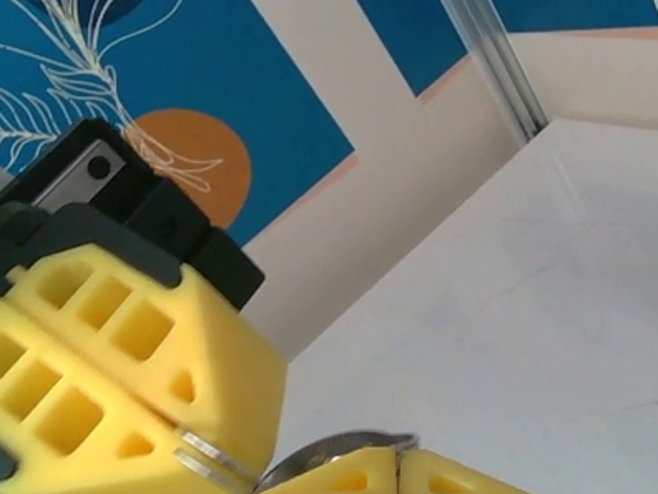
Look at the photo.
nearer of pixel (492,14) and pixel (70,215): pixel (70,215)
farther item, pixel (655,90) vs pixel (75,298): pixel (655,90)
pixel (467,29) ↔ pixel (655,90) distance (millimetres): 262
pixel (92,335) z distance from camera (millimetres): 128
